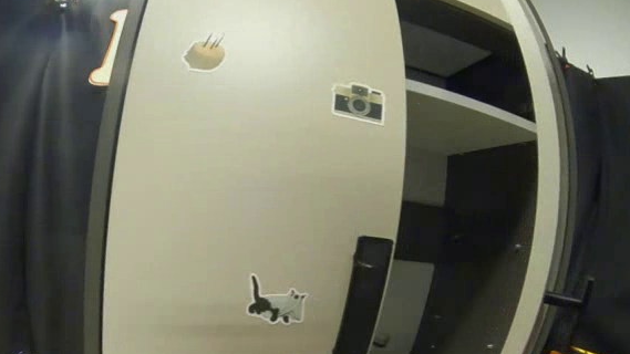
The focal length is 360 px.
depth diff point (x=416, y=31) - point (x=297, y=159) ... 0.197 metres
point (x=47, y=204) distance to camera ... 0.735 metres
point (x=255, y=121) depth estimate ... 0.291 metres
measured depth of point (x=215, y=110) ... 0.284 metres
